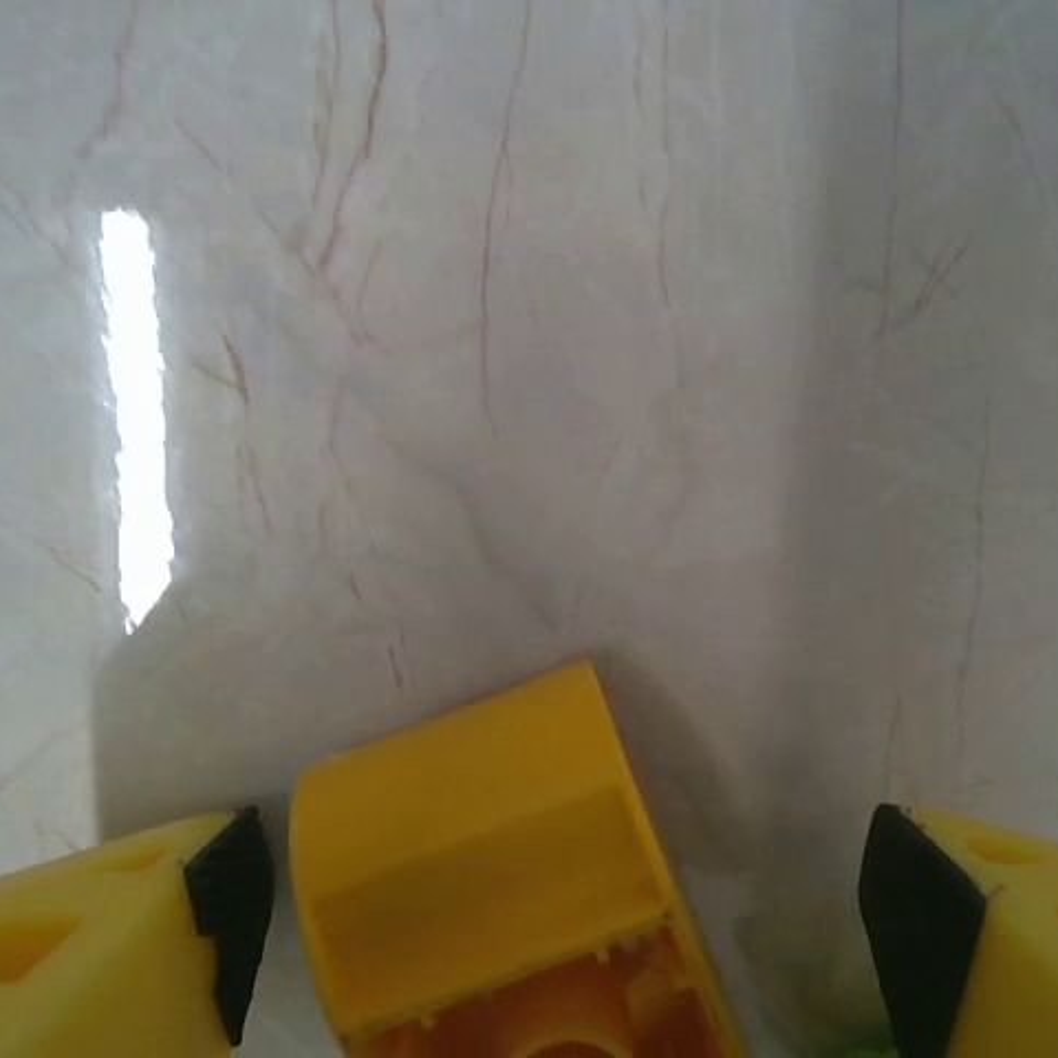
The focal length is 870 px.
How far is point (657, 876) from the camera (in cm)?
7.4
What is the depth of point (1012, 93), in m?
0.082
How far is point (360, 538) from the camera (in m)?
0.087
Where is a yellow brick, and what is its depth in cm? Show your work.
Location: (463, 838)
Edge pixels: (319, 994), (663, 858)
Size in pixels = sqrt((663 - 319)**2 + (994 - 858)**2) = 370 px
Actual size ~ 3.2 cm
Distance from the camera = focal length * actual size / size in pixels = 870 * 3.2 / 370 = 7.5 cm
